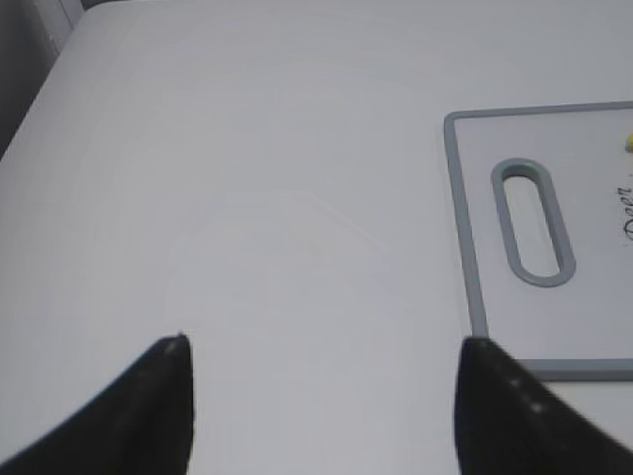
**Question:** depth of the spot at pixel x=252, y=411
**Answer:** 36.0 cm.

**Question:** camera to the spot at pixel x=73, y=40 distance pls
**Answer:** 62.9 cm.

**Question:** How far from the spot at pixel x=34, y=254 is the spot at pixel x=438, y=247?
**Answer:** 28.4 cm.

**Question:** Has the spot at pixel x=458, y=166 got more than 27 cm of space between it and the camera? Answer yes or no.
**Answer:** Yes.

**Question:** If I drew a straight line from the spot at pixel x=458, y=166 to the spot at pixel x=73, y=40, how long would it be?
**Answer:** 41.3 cm.

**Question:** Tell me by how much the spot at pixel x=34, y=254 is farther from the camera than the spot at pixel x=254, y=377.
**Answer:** 8.0 cm.

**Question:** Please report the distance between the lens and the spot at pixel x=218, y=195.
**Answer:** 47.1 cm.

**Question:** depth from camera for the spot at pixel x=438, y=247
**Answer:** 41.8 cm.

